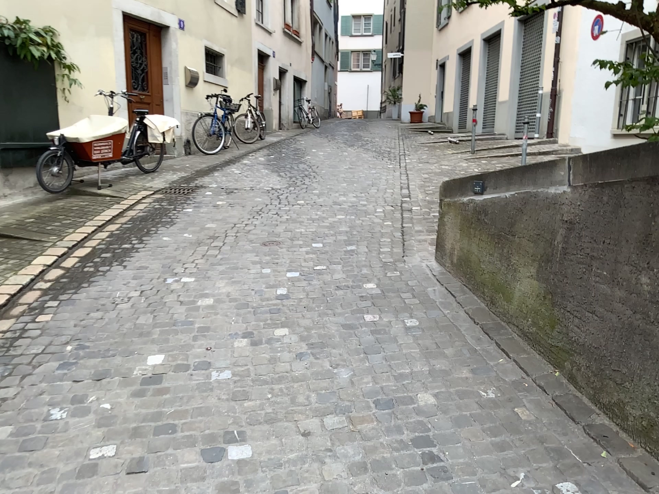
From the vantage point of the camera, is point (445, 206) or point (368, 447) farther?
point (445, 206)

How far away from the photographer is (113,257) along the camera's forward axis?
450cm

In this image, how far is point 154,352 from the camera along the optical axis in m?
2.98

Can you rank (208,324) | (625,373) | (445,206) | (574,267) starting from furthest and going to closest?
1. (445,206)
2. (208,324)
3. (574,267)
4. (625,373)

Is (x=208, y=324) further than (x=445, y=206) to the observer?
No

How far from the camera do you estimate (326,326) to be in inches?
128

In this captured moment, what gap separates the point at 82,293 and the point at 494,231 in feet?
9.13

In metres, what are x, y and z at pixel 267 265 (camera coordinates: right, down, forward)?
(-0.44, 0.14, 4.29)

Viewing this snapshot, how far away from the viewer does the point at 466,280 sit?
3.75 meters

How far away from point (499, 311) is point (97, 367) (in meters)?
2.27

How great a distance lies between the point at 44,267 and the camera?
13.8ft

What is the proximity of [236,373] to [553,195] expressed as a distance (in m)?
1.85

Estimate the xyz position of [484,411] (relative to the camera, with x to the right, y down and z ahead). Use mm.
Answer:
(711, 731, 2438)

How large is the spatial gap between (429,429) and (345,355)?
0.72 meters

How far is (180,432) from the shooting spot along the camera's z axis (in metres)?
2.33

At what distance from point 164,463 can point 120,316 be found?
1.50 metres

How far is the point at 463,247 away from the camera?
12.4 feet

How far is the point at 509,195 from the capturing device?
319 cm

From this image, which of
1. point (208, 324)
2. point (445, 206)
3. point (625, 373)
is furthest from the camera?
point (445, 206)

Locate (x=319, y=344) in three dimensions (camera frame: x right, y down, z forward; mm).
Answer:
(-27, 542, 3045)

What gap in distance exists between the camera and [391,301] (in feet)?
11.7

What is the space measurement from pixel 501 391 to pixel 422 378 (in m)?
0.38

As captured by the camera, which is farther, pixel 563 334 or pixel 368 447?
pixel 563 334
